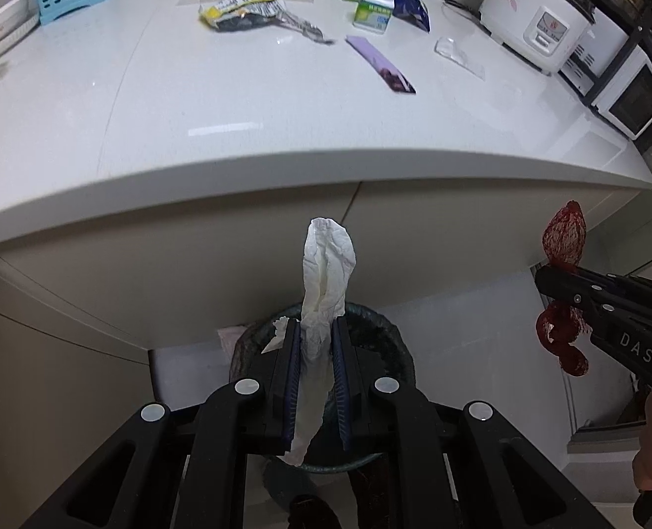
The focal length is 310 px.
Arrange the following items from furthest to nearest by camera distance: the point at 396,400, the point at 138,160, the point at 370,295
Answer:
1. the point at 370,295
2. the point at 138,160
3. the point at 396,400

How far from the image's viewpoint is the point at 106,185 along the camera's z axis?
0.15m

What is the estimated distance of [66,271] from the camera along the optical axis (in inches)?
9.76

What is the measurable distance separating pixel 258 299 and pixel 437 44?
1.587ft

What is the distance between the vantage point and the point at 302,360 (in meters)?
0.12

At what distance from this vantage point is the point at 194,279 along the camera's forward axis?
1.203 ft

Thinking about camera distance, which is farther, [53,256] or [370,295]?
[370,295]

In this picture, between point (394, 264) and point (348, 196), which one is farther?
point (394, 264)

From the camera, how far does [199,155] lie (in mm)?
165

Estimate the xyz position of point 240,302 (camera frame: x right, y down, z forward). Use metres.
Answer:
(-0.146, 0.065, 0.508)

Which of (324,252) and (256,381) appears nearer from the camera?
(256,381)

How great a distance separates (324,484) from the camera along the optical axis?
2.490 feet

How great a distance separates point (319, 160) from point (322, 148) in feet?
0.03

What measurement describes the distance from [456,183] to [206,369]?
0.84 metres

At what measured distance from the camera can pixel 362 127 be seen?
0.20 meters

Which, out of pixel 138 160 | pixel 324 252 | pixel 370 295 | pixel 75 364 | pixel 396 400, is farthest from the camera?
pixel 370 295

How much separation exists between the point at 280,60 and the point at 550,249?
252mm

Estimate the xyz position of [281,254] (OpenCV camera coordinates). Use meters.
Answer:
(-0.053, -0.012, 0.366)

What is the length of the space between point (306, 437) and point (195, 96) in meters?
0.23

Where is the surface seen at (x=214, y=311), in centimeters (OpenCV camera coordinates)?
(-20.1, 8.6, 52.0)

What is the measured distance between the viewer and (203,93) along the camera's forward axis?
0.19 m

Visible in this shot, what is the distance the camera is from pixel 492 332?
43.89 inches

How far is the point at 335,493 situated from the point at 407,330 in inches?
23.97
